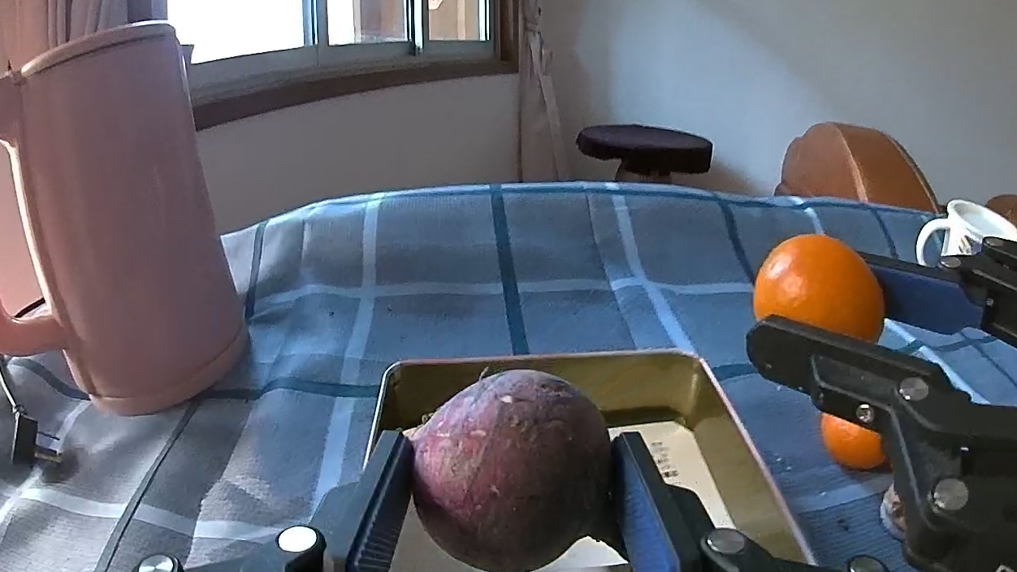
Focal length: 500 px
Looking through the camera, which side of the orange at [819, 286] does the pink kettle sit on, left or right?
A: left B: right
-> A
If you nudge a selection box from the pink kettle to the purple fruit at [509, 469] on this image using arrow keys, do you press left or right?
A: left B: right
-> B
Moving straight at a fixed speed, which of the purple fruit at [509, 469] or the pink kettle would take the camera more seconds to touch?
A: the pink kettle B: the purple fruit
-> A
If the pink kettle and the orange at [819, 286] were towed in a line straight toward the camera, would the pink kettle be in front?
A: no B: yes
-> A
If the photo is flipped horizontally, on which side of the orange at [819, 286] would the purple fruit at [509, 469] appear: right or left?
A: left B: right
-> B
In standard image coordinates, where y grows downward, which of the pink kettle or the purple fruit at [509, 469] has the smaller y value?
A: the pink kettle B: the purple fruit
-> A
